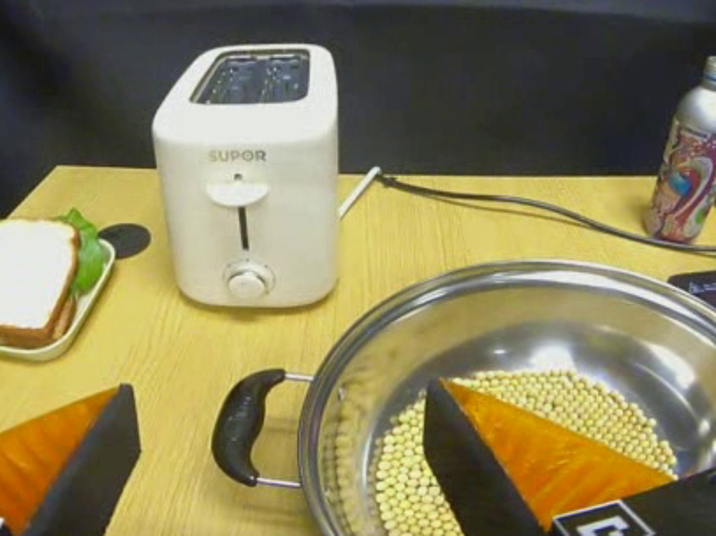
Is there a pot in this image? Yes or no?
yes
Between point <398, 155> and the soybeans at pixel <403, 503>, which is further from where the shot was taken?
point <398, 155>
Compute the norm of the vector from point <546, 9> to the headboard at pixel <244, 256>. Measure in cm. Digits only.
no headboard in view
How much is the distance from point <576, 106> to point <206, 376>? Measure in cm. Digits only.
56.7
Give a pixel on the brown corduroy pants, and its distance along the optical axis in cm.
no brown corduroy pants in this image
